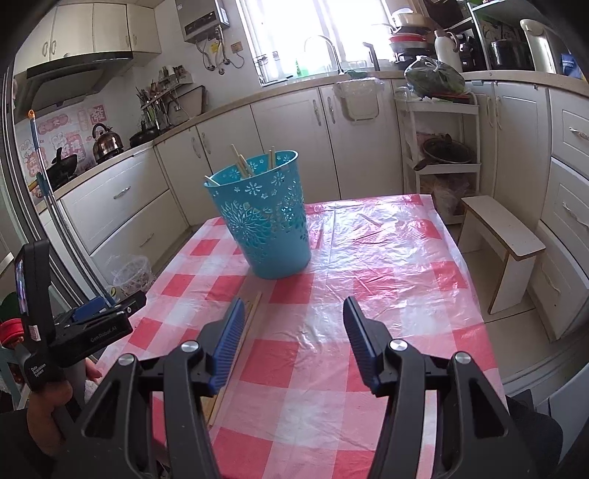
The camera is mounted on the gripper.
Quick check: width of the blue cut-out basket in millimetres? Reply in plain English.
The width across the blue cut-out basket works out to 103 mm.
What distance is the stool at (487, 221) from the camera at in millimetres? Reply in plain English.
The range from the camera to the stool at (487, 221) is 537 mm.
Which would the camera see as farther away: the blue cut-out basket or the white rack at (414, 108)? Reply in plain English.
Comparing the white rack at (414, 108) and the blue cut-out basket, the more distant object is the white rack.
